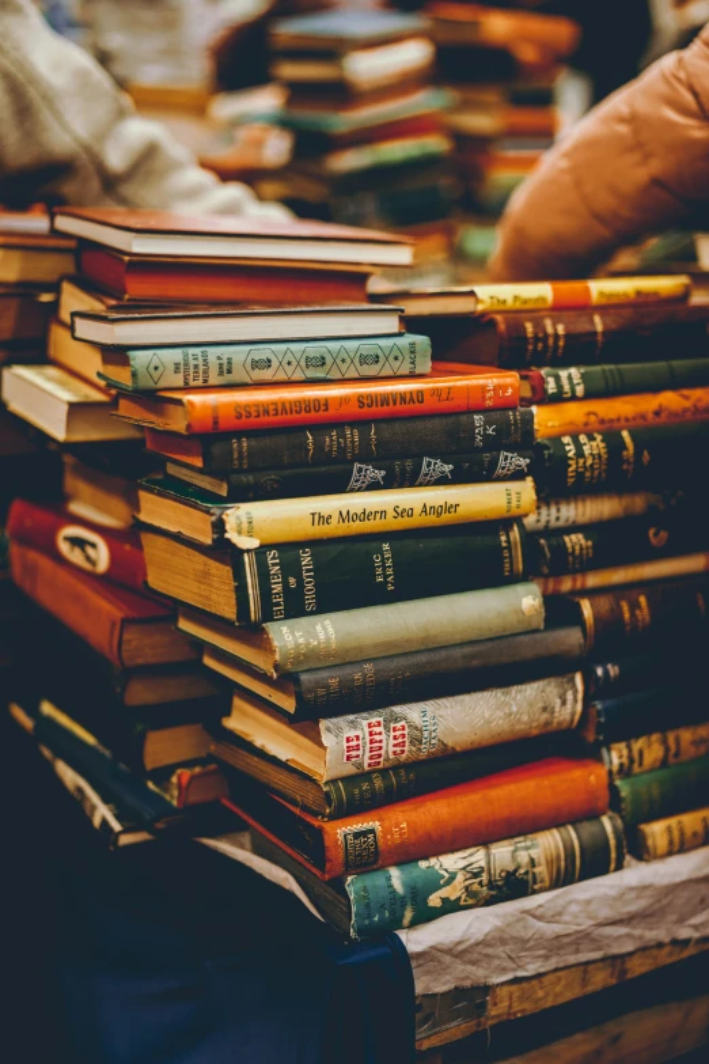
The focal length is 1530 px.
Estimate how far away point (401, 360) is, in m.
0.971
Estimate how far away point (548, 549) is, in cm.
100.2
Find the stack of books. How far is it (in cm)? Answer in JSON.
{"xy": [353, 586], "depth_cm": 92.5}
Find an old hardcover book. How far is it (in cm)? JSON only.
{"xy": [322, 402], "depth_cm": 91.6}
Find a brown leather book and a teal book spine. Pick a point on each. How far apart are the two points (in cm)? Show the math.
Brown leather book: pixel (429, 817), depth ≈ 93.3 cm
Teal book spine: pixel (276, 363), depth ≈ 93.2 cm
Difference in the image plane ≈ 29.2 cm
Depth difference = 93.3 − 93.2 = 0.1 cm
Total distance = √(difference in the image plane² + depth difference²) = √(29.2² + 0.1²) = 29.2 cm
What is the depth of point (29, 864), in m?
1.079
